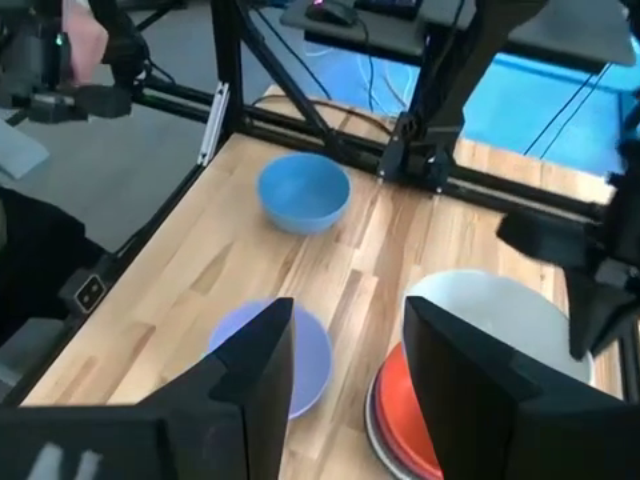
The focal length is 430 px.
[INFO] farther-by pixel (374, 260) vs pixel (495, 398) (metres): 0.637
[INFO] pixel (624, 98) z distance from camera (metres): 2.893
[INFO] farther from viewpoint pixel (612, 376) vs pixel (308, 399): pixel (612, 376)
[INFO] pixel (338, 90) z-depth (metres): 2.239
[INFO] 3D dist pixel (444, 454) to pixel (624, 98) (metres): 3.593
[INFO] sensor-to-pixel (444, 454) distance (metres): 0.082
